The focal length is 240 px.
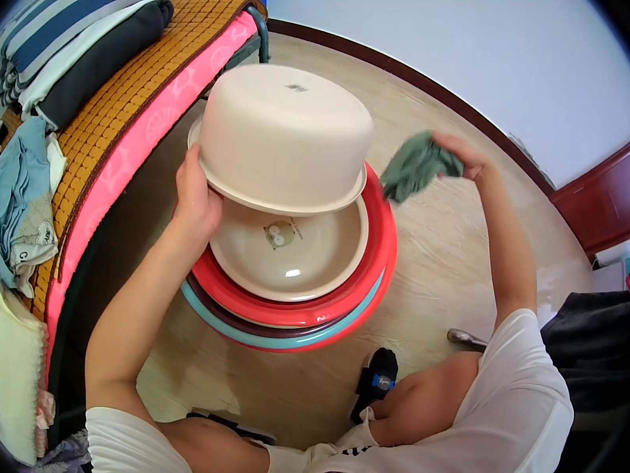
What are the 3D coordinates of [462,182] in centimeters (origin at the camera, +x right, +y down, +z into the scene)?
(67.1, -24.1, 93.2)

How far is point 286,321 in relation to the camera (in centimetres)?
38.3

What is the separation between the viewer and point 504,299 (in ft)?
0.987

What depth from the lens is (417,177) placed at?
0.416 metres

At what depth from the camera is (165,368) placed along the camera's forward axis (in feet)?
1.889

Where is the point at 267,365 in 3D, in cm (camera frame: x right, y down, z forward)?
(-13.7, 37.9, 63.0)

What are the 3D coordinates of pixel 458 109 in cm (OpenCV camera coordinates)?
(82.6, -72.0, 106.2)

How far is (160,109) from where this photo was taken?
283 mm

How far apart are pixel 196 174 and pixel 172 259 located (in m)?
0.115

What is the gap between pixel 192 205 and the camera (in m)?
0.272

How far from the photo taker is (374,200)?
504mm

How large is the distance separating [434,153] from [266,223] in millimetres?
416

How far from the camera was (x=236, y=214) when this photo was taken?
0.582 metres

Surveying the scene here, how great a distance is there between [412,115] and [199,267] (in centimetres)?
113.1

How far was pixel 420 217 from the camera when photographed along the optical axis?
83.8cm
